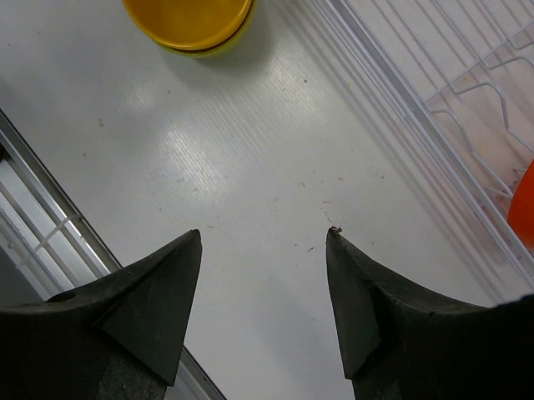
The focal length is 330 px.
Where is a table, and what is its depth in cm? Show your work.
Location: (264, 233)
Endpoints: (111, 249), (352, 77)
Apparent span = √((352 - 111)² + (249 - 77)²) = 296 px
True span ≈ 31.6 cm
Distance = focal length · true span / apparent span = 330 · 31.6 / 296 = 35.2 cm
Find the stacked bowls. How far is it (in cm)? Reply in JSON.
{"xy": [188, 21], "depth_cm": 30.5}
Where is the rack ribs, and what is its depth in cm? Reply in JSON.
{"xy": [417, 100], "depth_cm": 31.6}
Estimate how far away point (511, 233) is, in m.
0.31
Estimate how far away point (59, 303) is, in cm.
7.0
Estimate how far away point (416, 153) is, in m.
0.32
